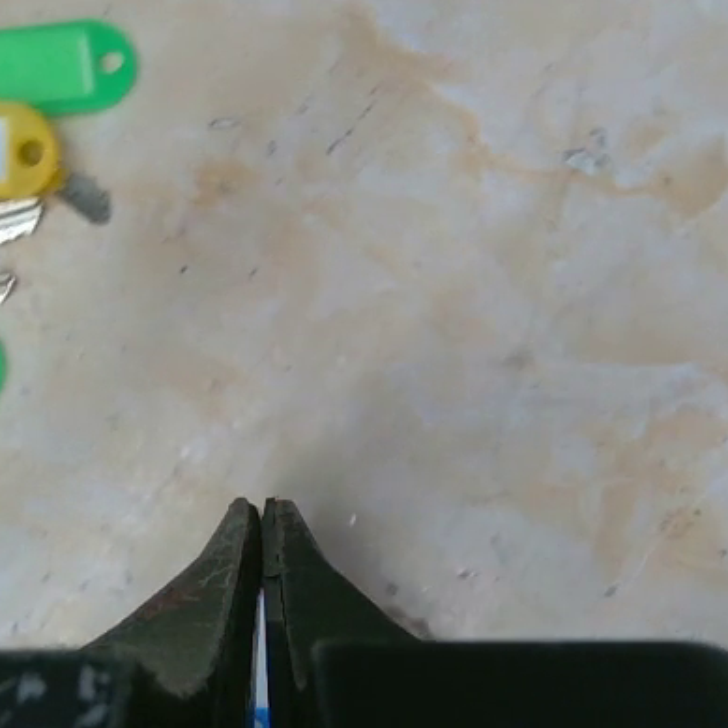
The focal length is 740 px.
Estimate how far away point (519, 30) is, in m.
0.174
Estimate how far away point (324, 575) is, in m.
0.101
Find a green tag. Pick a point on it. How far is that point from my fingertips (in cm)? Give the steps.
Where the fingertips would meet: at (267, 513), depth ≈ 14.9 cm
Green tag: at (72, 66), depth ≈ 17.4 cm
Ahead = object depth - fingertip depth = 17.4 - 14.9 = 2.5 cm
Right of the fingertips ≈ -4.7 cm
Down from the fingertips ≈ -10.3 cm
Total distance = √(ahead² + right² + down²) = √(2.5² + (-4.7)² + (-10.3)²) = 11.6 cm
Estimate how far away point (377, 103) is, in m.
0.175
